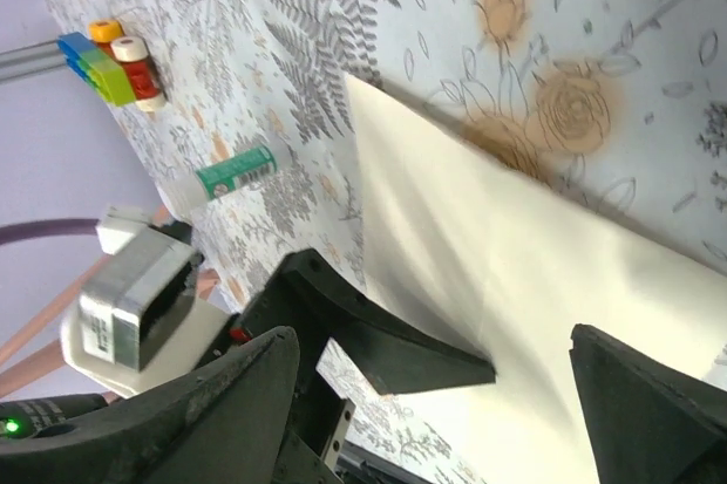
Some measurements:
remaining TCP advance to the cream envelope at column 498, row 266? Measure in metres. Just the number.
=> 0.065
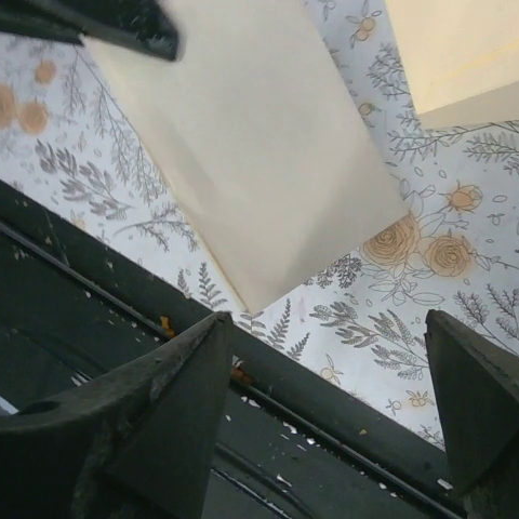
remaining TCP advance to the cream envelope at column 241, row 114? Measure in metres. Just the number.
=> 0.091
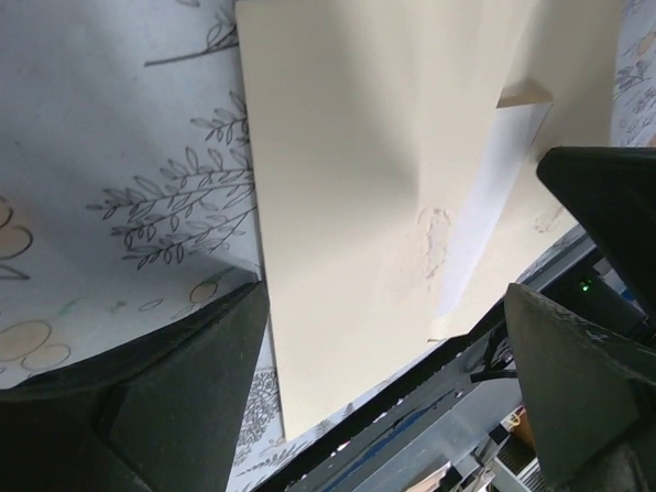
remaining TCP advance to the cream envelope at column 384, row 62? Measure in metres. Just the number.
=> 0.030
